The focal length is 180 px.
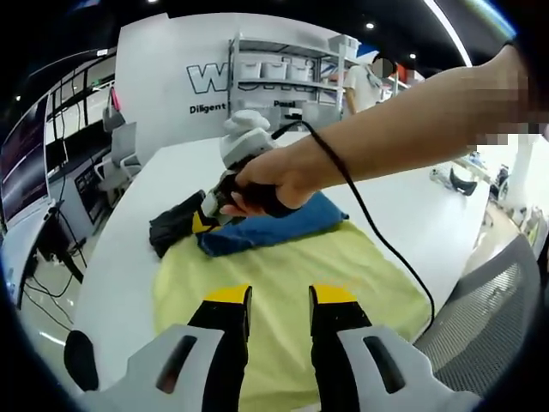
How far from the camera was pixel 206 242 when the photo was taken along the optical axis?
0.275m

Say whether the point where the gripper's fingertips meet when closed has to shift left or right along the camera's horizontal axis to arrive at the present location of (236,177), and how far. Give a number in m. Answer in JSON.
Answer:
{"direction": "left", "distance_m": 0.048}

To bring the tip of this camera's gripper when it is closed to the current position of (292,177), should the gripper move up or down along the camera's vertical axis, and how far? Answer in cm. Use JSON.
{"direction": "up", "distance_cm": 7.8}

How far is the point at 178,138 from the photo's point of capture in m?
2.226

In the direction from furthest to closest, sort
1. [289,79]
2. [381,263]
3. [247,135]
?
1. [289,79]
2. [381,263]
3. [247,135]

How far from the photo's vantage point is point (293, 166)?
0.169 m

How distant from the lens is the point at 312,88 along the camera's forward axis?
269.0 centimetres

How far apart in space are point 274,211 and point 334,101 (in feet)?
11.306

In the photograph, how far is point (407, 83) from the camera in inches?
118.68

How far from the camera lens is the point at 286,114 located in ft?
8.052

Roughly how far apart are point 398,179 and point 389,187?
0.385 feet

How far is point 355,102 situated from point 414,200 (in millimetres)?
1318

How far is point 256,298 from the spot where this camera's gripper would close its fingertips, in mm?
107

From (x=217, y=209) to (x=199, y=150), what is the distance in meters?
0.681

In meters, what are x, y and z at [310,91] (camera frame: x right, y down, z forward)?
(0.560, -1.997, 2.707)

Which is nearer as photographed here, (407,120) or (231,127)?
(407,120)

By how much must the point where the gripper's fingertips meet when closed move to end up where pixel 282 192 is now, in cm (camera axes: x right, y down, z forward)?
(0.6, -6.4, 6.2)

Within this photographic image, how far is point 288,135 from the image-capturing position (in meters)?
1.060

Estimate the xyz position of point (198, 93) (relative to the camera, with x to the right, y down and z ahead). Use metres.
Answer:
(-1.143, -1.586, 2.053)

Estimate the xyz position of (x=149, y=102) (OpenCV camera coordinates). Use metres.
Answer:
(-1.783, -1.419, 1.733)

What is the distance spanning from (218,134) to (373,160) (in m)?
2.747

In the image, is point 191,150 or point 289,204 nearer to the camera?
point 289,204

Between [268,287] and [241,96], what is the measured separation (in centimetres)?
277.6

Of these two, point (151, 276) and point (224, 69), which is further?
point (224, 69)

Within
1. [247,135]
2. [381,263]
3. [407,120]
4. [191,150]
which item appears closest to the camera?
[407,120]

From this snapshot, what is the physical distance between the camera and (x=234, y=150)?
207mm

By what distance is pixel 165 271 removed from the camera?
21.8cm
